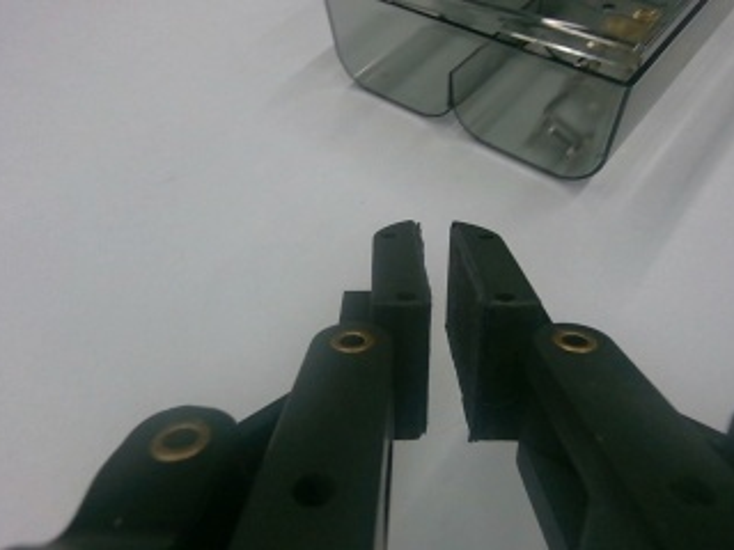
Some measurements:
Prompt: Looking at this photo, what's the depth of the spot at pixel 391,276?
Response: Roughly 3.5 inches from the viewpoint.

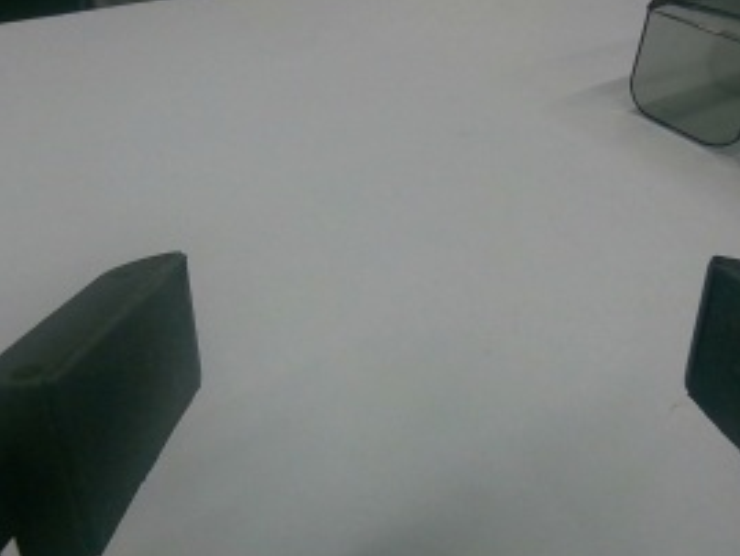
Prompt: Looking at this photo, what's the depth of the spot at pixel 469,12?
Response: Roughly 15.6 inches from the viewpoint.

